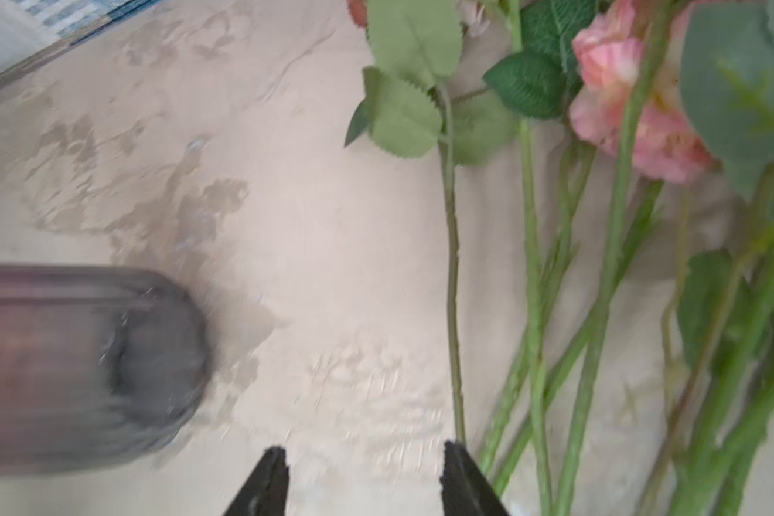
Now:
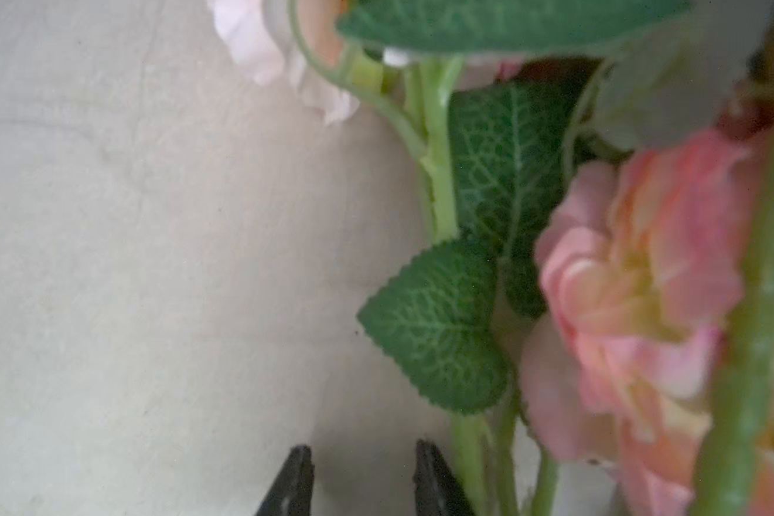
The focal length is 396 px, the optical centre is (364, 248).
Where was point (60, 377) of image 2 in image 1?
[355, 157]
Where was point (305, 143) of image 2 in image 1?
[487, 43]
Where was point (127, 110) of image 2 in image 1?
hidden
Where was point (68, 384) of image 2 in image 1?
[358, 160]
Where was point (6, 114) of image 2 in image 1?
[340, 45]
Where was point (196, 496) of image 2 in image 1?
[415, 208]
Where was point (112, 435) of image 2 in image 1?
[377, 182]
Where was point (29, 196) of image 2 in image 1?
[347, 80]
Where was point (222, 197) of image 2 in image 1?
hidden
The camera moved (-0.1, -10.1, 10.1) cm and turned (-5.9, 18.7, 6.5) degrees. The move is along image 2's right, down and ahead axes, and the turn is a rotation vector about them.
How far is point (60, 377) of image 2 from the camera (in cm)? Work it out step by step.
Same point in image 1: (355, 157)
Lens distortion: small, but non-square pixels can throw off triangulation
Depth: about 11.0 cm
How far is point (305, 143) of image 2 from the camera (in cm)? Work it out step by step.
Same point in image 1: (487, 43)
Lens distortion: small, but non-square pixels can throw off triangulation
Depth: about 10.9 cm
